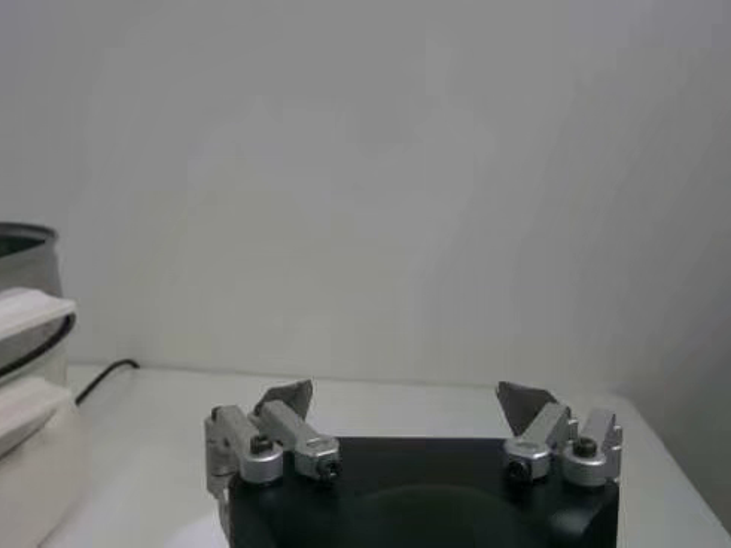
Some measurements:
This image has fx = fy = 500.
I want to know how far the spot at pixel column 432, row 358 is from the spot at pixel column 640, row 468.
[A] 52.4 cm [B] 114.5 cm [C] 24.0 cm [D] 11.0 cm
C
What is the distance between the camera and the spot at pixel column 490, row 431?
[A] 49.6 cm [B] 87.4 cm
A
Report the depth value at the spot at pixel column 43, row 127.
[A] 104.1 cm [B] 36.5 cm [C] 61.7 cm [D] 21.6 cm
C
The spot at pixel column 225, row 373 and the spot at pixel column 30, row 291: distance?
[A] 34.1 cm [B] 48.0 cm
A
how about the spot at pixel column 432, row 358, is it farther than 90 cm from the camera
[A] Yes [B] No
B
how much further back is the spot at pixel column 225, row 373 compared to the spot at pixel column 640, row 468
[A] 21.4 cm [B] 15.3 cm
A
